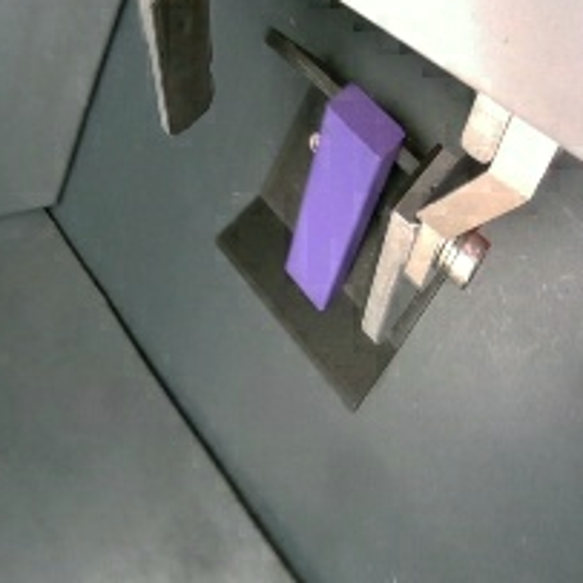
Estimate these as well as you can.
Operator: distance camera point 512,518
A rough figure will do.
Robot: It's 27 cm away.
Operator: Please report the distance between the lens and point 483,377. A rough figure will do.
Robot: About 27 cm.
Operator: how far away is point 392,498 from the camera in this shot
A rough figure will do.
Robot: It's 30 cm away.
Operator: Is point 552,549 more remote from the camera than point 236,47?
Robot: no
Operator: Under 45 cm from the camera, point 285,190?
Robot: yes
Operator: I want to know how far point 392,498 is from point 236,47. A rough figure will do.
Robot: It's about 25 cm.
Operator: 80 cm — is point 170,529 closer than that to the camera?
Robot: yes
